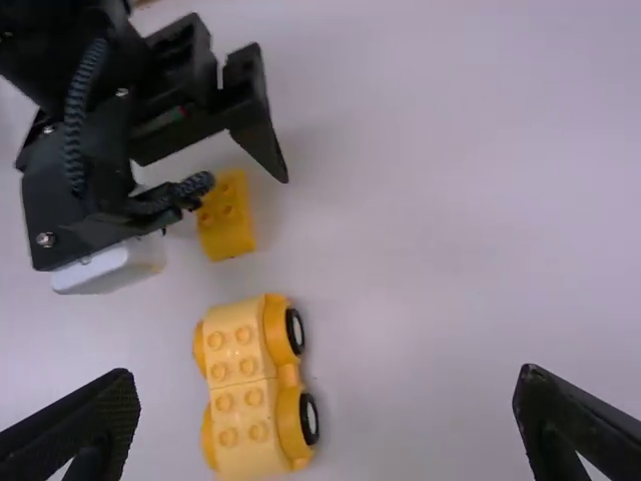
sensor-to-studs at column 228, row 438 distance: 19 cm.
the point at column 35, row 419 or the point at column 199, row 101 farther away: The point at column 199, row 101.
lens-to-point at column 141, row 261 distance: 14 cm.
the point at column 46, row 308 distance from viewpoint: 29 cm.
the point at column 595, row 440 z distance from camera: 7 cm.
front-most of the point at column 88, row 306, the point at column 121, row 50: The point at column 121, row 50.
